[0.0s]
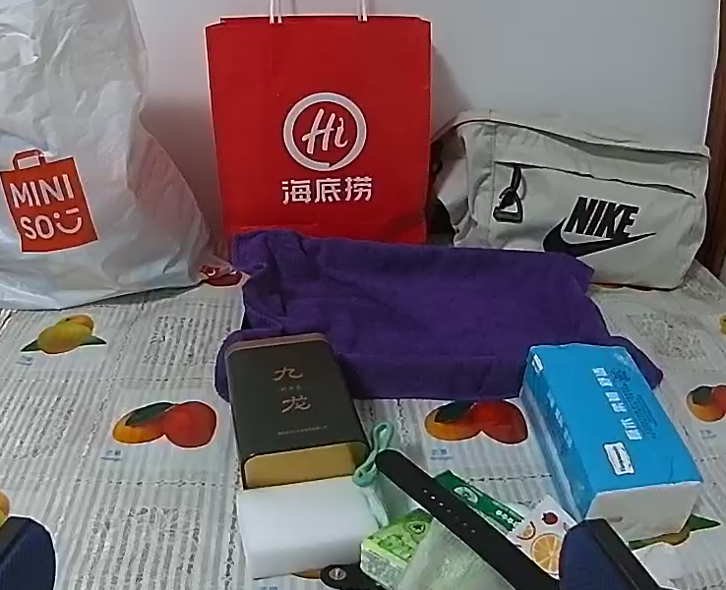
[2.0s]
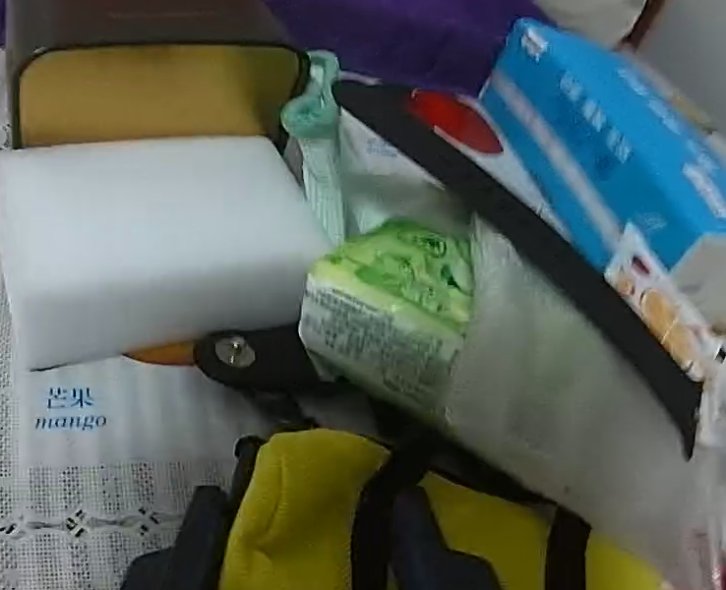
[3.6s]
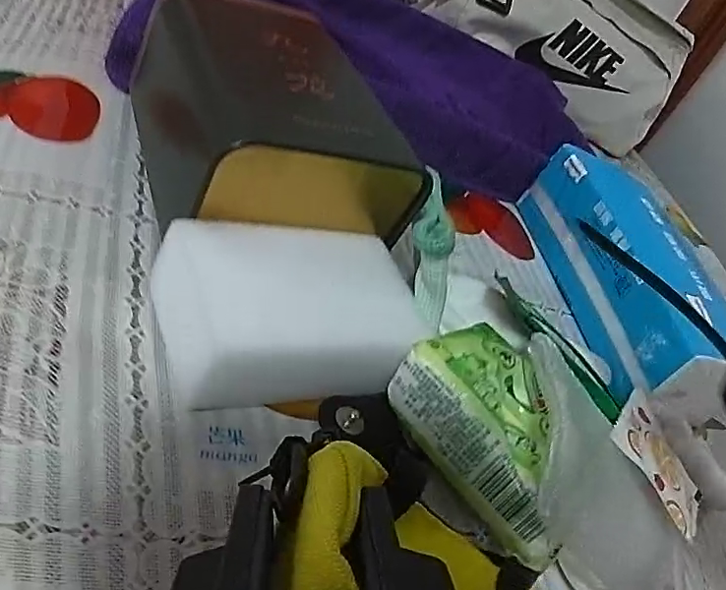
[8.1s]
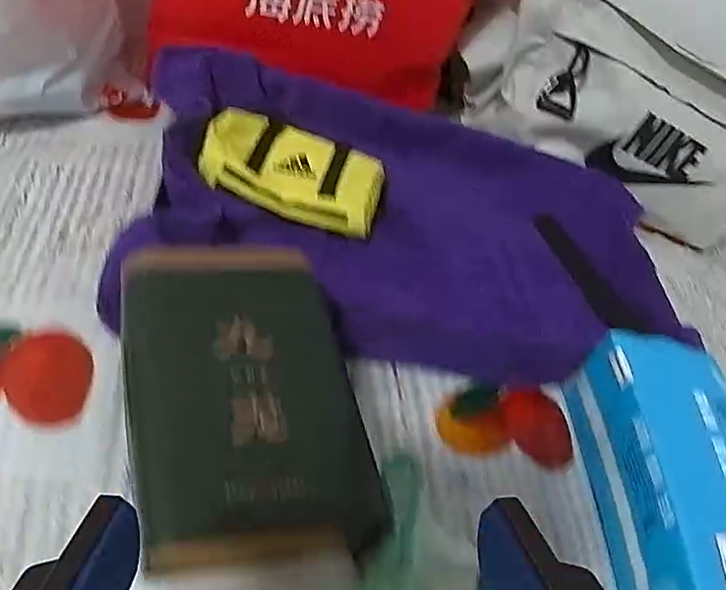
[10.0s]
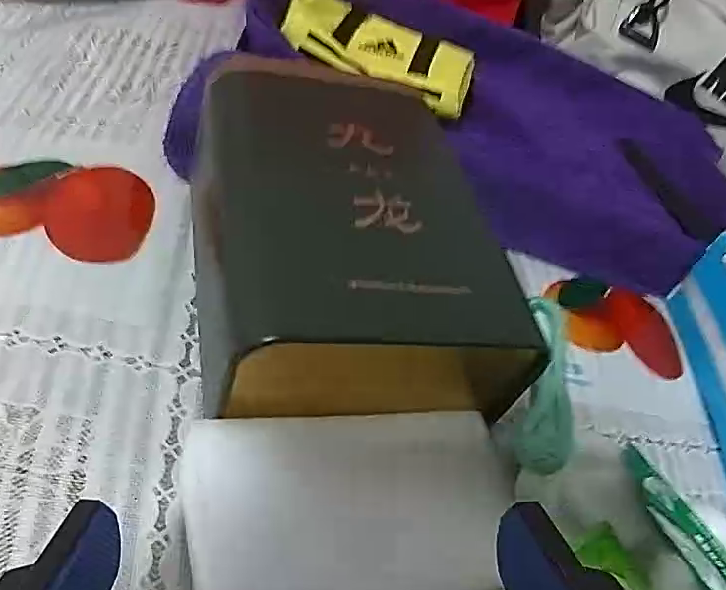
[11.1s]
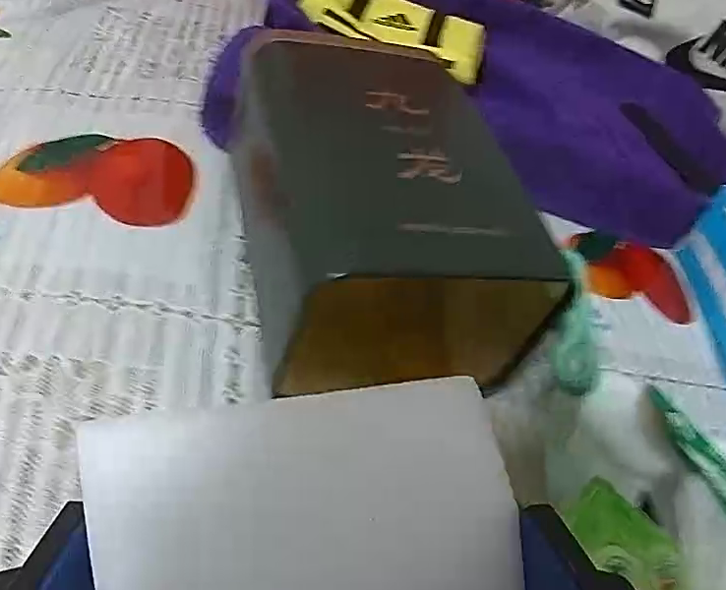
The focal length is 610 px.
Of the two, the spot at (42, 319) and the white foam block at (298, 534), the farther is the spot at (42, 319).
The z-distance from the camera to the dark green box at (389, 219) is 149 mm.
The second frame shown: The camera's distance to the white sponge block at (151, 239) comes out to 131 mm.
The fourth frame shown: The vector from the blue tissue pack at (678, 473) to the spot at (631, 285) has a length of 191 mm.
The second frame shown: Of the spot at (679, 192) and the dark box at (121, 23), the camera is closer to the dark box at (121, 23).
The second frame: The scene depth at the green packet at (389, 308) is 134 mm.
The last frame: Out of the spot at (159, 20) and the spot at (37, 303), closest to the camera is the spot at (37, 303).
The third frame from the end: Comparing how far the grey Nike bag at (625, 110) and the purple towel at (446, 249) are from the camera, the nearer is the purple towel.
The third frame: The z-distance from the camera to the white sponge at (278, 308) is 168 mm.
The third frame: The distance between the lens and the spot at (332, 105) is 199 mm.
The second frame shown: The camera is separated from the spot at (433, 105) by 296 mm.
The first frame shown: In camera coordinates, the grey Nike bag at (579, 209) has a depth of 645 mm.
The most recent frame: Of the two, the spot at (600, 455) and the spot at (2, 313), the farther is the spot at (600, 455).
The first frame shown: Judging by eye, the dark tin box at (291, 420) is 371 mm from the camera.
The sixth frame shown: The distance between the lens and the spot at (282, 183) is 156 mm.
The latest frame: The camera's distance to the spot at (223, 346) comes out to 184 mm.
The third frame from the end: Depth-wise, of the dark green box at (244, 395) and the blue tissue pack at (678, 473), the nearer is the dark green box.
